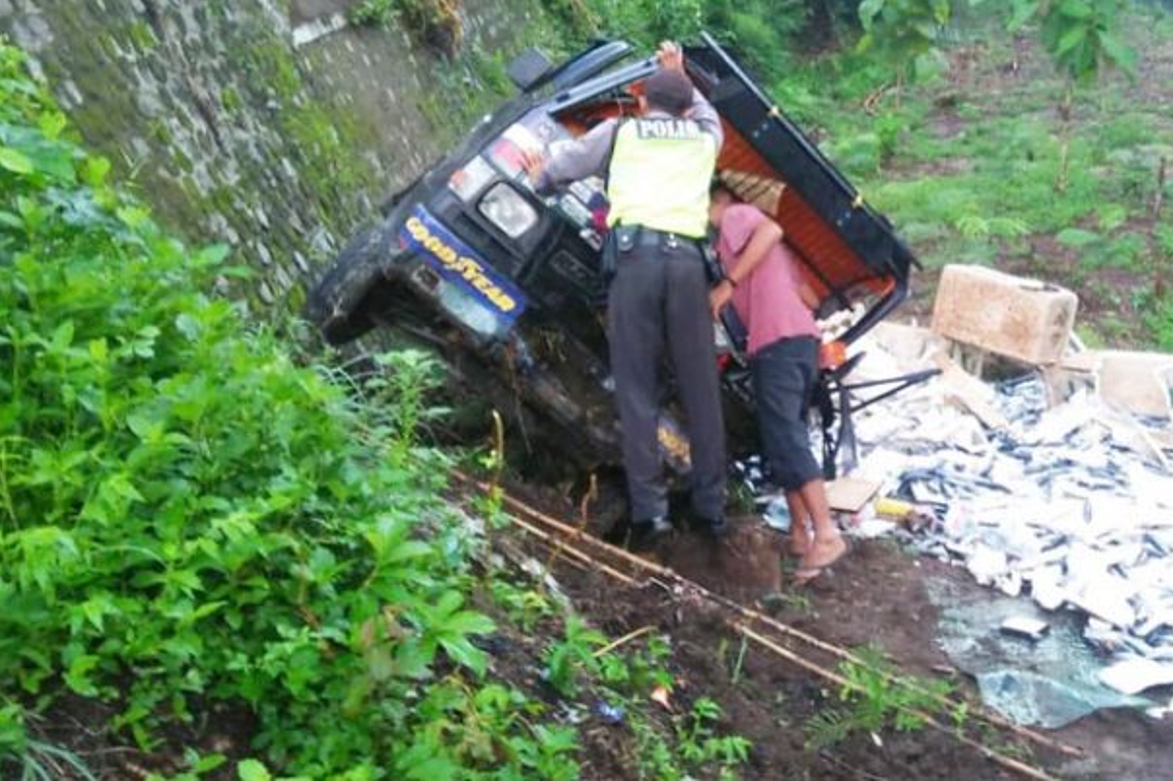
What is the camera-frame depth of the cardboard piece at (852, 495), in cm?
800.8
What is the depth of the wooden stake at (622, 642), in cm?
493.8
